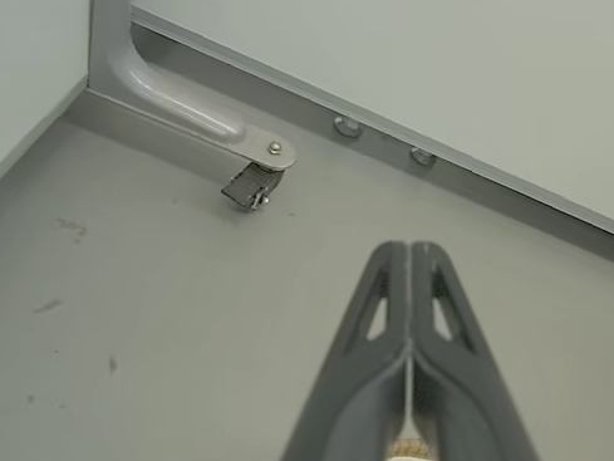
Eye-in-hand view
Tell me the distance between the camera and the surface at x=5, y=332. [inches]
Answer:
20.4 in
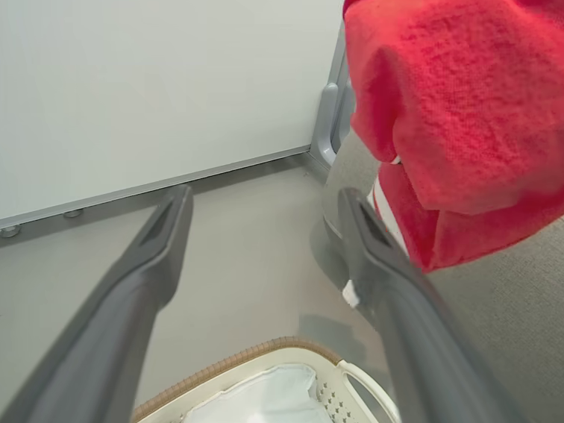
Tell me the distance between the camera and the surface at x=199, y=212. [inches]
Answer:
29.9 in
